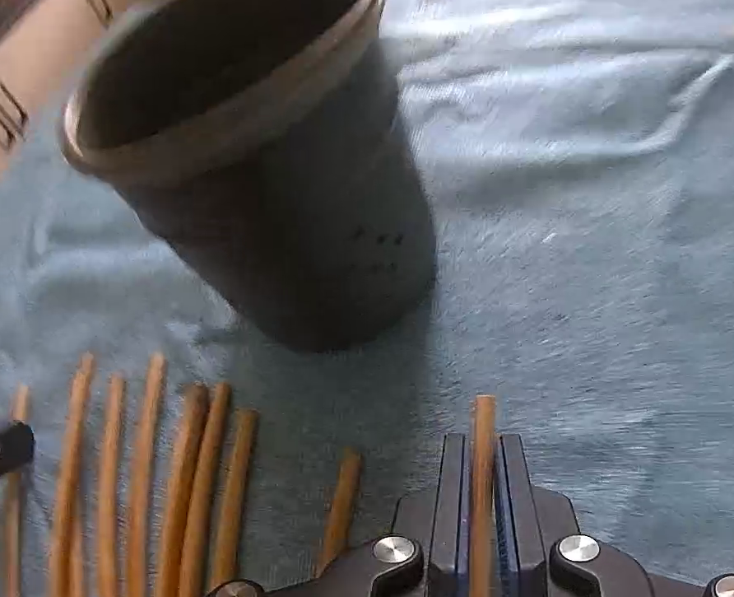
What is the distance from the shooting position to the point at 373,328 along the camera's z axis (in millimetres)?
158

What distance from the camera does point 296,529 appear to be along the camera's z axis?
0.137 m

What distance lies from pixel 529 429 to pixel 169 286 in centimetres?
15.1

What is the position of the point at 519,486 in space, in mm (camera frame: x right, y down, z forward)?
(30, 38, 94)

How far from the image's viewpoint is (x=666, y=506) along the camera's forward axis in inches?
4.23

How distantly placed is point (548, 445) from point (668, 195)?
0.322 feet

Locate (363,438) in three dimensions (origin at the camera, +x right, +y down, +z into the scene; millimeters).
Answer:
(-2, 41, 145)

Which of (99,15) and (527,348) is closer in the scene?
(527,348)

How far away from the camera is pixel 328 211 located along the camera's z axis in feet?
0.382

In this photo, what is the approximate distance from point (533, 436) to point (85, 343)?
190 millimetres

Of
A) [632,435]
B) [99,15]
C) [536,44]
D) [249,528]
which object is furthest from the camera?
[99,15]

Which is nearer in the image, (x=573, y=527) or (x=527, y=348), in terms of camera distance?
(x=573, y=527)

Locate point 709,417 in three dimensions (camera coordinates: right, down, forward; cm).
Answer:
(9.4, 3.3, 11.4)

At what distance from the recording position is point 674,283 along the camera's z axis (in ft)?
0.447

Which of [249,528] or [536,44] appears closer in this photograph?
[249,528]

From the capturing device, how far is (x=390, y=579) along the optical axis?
7.1cm

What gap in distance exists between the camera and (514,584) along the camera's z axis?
2.75 inches

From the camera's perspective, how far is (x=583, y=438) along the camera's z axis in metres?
0.124

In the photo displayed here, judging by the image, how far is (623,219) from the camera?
0.152m

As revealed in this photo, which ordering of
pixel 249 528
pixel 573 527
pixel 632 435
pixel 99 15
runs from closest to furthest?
pixel 573 527, pixel 632 435, pixel 249 528, pixel 99 15

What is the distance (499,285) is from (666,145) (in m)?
0.089

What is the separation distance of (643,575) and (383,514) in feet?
0.268

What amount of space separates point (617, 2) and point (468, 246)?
0.593 feet
